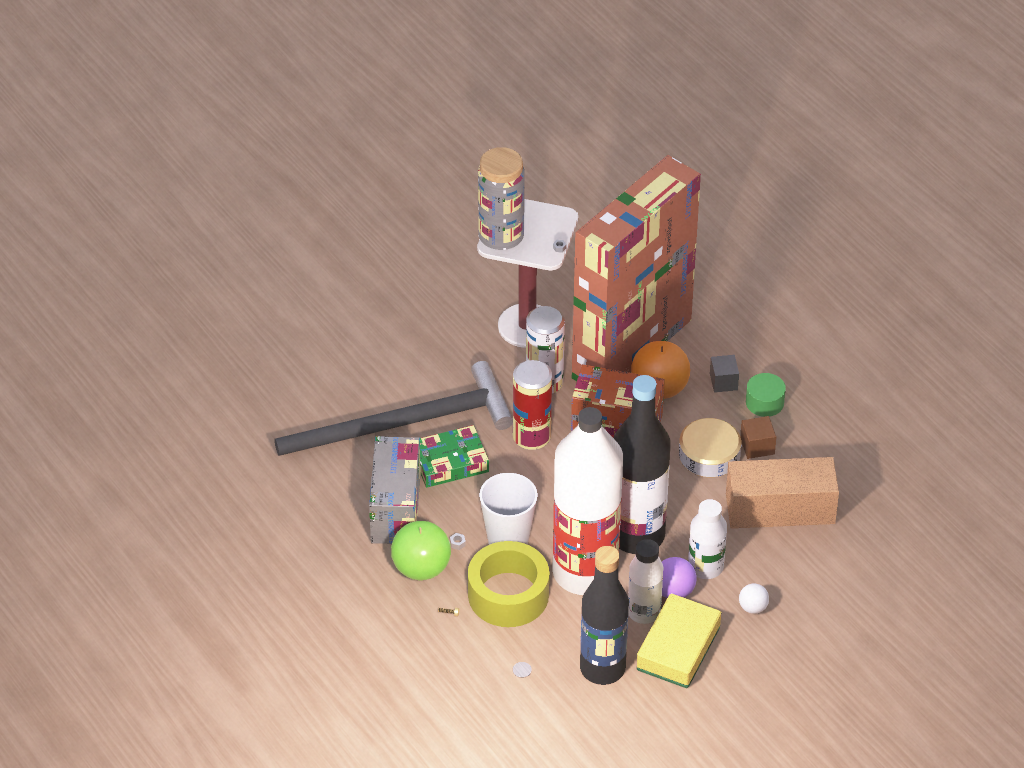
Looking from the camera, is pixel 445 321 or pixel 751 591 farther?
pixel 445 321

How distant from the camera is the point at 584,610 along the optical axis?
419.5cm

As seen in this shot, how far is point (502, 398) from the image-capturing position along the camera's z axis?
458.8 centimetres

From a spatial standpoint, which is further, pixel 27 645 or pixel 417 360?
pixel 417 360

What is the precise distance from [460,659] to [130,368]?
69.7 cm

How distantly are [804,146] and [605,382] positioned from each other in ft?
2.08

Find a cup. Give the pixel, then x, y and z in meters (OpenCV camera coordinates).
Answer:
(508, 507), at (-0.005, 0.166, 4.437)

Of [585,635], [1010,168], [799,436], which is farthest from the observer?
[1010,168]

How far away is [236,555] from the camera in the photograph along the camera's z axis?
14.524 feet

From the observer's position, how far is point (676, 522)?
4.47 meters

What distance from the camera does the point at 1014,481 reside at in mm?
4519

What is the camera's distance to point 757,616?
4361 mm

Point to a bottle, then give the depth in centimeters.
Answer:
[585,500], 423.8 centimeters

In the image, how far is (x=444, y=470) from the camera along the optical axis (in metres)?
4.50

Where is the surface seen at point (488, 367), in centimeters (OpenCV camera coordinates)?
(-3.3, -2.3, 462.5)

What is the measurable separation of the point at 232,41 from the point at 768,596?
1.36m

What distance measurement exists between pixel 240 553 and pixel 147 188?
719 mm

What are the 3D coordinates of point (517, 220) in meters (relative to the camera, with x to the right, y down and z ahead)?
(0.008, -0.223, 4.500)

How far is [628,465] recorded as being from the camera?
14.111ft
